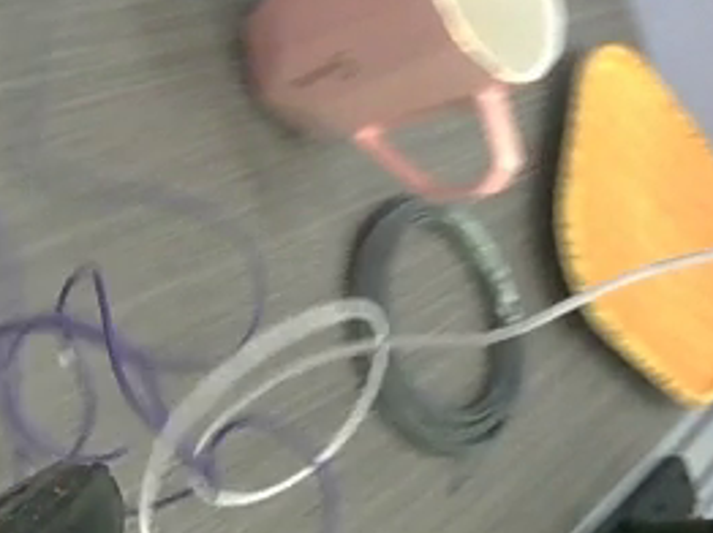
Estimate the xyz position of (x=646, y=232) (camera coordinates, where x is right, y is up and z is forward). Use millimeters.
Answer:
(185, 22, 674)

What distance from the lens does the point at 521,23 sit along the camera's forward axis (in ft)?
1.412

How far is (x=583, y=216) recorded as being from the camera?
59.3cm

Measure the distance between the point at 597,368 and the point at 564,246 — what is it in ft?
0.267

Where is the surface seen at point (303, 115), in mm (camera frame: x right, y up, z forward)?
(-21, 61, 447)

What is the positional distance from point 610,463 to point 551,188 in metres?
0.161

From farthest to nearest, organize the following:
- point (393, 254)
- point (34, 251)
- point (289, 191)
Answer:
point (393, 254) → point (289, 191) → point (34, 251)

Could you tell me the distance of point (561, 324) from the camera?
1.936ft

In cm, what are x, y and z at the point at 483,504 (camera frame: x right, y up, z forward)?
(6.1, -11.5, 50.5)

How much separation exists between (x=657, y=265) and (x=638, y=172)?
62mm

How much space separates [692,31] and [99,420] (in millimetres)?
563

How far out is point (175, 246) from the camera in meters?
0.410

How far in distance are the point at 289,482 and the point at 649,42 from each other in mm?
504

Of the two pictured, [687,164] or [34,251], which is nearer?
[34,251]

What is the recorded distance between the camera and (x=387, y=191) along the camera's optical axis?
506mm

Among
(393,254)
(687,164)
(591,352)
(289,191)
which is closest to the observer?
(289,191)

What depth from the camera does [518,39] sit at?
0.428 m

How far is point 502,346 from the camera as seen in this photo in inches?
21.00

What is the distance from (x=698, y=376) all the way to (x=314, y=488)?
32.3 centimetres

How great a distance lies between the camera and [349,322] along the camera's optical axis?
467 millimetres

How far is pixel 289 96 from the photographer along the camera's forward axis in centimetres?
44.0

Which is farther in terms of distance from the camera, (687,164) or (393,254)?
(687,164)
